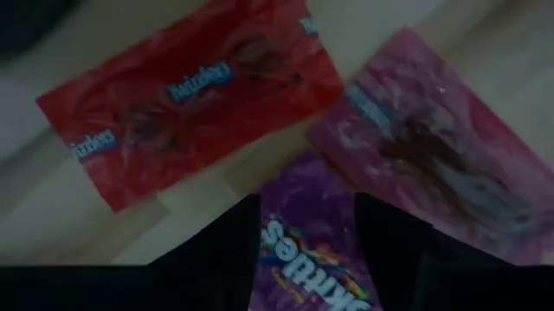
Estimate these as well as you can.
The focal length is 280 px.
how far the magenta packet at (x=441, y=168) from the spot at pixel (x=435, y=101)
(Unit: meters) 0.028 meters
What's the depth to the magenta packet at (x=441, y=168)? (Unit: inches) 4.6 inches
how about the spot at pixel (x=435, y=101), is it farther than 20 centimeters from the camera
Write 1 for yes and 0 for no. 0
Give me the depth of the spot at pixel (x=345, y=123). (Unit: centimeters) 11.7 centimeters
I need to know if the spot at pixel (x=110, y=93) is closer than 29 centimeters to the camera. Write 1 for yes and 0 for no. 1
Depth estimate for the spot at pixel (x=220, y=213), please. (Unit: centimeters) 12.7 centimeters
